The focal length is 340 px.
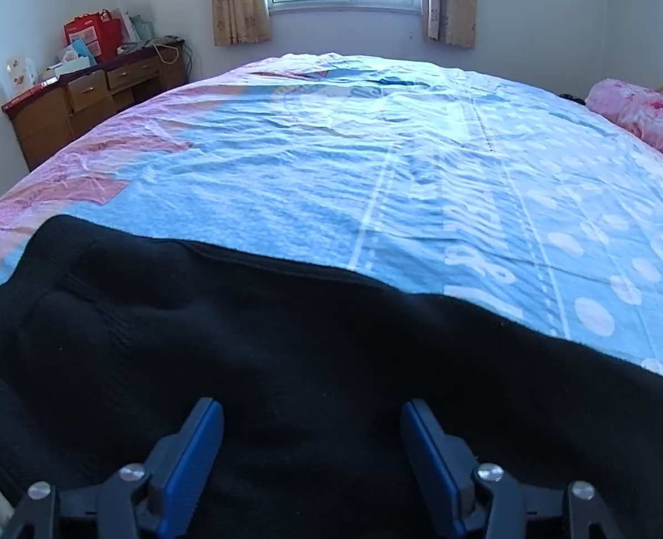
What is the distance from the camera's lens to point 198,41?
6.200 ft

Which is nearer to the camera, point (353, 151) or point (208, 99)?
point (353, 151)

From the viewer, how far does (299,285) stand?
0.140 m

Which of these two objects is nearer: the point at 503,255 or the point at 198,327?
the point at 198,327

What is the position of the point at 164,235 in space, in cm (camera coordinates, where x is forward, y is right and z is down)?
(20.0, -10.6, -2.5)

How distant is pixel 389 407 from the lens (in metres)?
0.107

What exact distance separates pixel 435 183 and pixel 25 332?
289mm

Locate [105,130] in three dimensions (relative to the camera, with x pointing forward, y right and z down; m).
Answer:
(0.393, -0.324, -0.220)

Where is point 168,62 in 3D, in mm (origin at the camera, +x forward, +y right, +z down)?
(1791, -1034, -1430)

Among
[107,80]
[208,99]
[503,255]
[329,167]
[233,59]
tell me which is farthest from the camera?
[233,59]

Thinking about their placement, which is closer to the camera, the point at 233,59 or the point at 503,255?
the point at 503,255

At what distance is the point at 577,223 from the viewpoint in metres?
0.241

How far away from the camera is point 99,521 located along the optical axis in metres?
0.042

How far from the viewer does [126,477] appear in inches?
2.26

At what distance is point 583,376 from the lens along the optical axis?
0.108m

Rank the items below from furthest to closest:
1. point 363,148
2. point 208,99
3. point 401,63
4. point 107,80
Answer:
point 107,80
point 401,63
point 208,99
point 363,148

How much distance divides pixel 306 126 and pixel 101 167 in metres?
0.239

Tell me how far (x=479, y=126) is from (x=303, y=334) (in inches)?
17.14

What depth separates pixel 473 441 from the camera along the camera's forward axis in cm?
9.9

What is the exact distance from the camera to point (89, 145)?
0.350 meters

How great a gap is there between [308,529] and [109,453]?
69mm

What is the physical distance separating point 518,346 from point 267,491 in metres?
0.105

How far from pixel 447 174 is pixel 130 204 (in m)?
0.266
